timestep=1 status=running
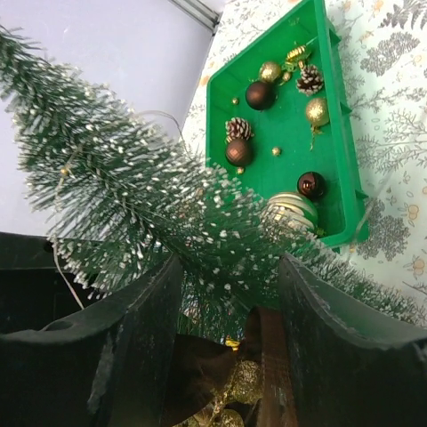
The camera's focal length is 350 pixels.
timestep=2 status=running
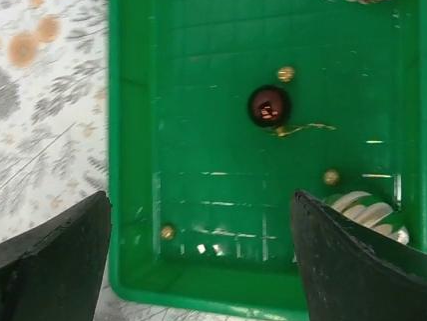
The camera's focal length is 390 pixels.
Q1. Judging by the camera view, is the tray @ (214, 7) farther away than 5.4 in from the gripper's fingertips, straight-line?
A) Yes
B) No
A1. A

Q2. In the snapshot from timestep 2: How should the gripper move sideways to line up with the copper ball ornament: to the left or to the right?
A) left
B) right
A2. B

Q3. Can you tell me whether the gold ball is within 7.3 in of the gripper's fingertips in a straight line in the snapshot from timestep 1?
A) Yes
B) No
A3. B

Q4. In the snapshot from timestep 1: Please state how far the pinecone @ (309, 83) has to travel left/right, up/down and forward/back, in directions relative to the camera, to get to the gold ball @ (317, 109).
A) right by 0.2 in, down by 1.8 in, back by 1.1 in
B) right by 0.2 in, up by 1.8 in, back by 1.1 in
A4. A

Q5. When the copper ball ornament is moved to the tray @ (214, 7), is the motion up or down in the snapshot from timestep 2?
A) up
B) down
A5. A

